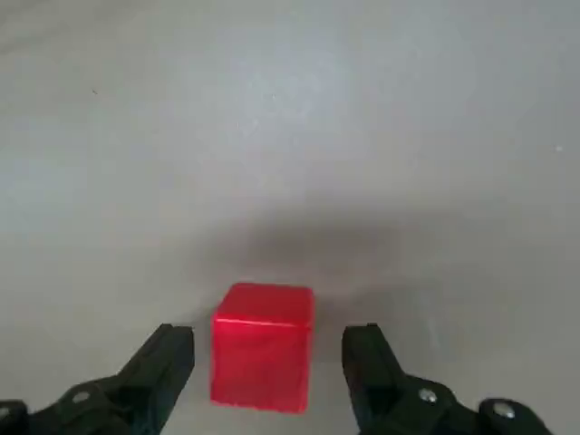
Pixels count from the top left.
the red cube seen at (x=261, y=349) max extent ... 66 mm
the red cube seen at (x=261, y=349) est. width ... 47 mm
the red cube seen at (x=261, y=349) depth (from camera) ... 160 mm
